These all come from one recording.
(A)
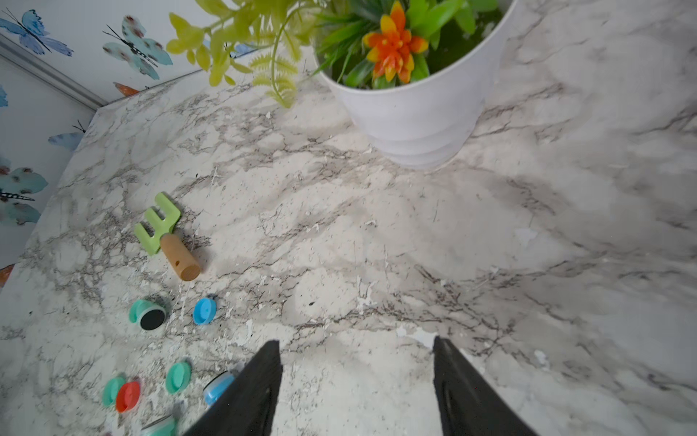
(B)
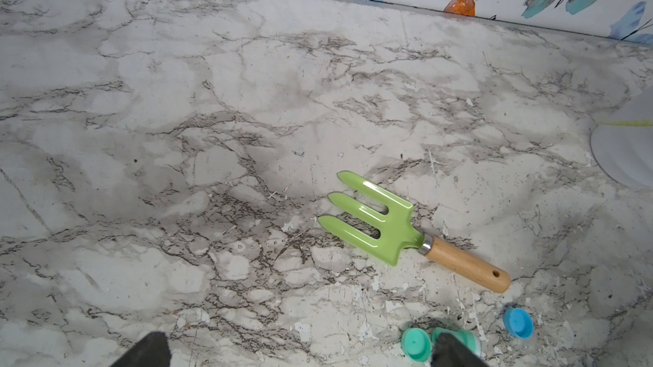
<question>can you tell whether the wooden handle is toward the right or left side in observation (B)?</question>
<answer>right</answer>
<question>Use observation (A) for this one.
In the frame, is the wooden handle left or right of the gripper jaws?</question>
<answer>left</answer>
